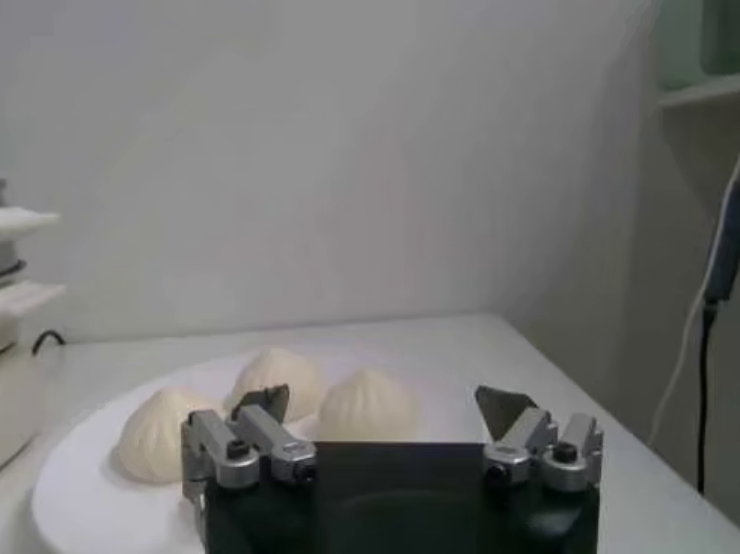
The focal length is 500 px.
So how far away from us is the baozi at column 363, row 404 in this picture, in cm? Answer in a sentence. The distance between the lens and the baozi at column 363, row 404 is 35.7 cm.
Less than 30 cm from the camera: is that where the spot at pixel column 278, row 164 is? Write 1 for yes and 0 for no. 0
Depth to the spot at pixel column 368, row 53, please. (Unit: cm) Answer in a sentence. Looking through the camera, the spot at pixel column 368, row 53 is about 62.4 cm away.
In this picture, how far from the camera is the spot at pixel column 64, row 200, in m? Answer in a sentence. The spot at pixel column 64, row 200 lies at roughly 0.611 m from the camera.
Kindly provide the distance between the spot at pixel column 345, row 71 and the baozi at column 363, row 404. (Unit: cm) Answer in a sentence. The actual distance between the spot at pixel column 345, row 71 and the baozi at column 363, row 404 is close to 43.9 cm.
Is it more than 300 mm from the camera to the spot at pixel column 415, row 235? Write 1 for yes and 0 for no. 1
